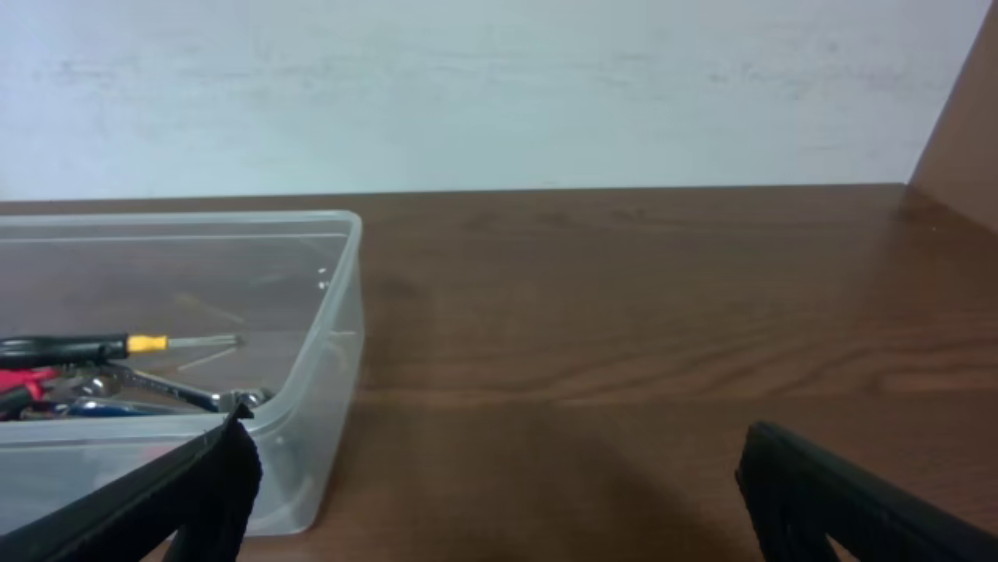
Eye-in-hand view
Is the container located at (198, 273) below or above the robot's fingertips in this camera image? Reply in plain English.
In the camera image, the container located at (198, 273) is above the robot's fingertips.
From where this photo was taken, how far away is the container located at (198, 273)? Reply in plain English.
Along the camera's viewing axis, the container is 35.1 centimeters out.
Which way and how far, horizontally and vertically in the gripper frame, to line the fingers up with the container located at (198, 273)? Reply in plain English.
The in-plane displacement from the gripper axis to the container located at (198, 273) amounts to 20.8 centimeters left and 7.2 centimeters down.
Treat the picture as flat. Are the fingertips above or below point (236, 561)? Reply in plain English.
In the picture, the fingertips are above point (236, 561).
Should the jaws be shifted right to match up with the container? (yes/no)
no
